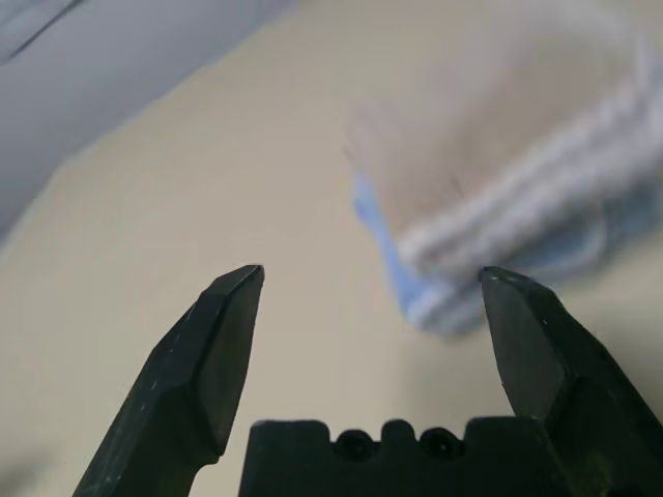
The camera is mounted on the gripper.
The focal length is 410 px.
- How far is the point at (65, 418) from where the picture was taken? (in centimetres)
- Around 33.8 cm.
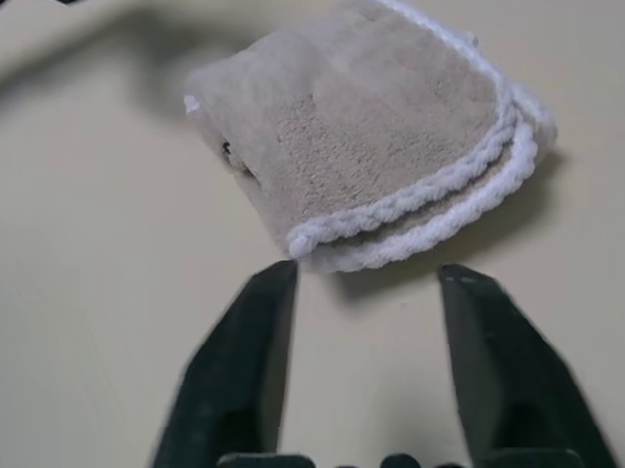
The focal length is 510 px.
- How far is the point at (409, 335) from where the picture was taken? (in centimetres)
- Around 18.7 cm.
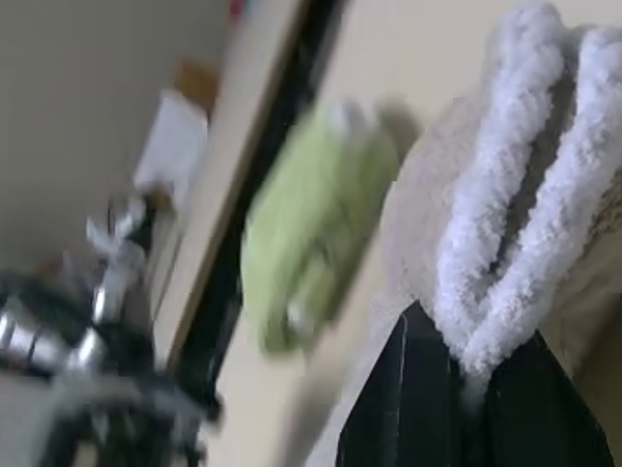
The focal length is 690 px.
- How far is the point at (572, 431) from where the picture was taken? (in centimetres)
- Around 8.2 cm.
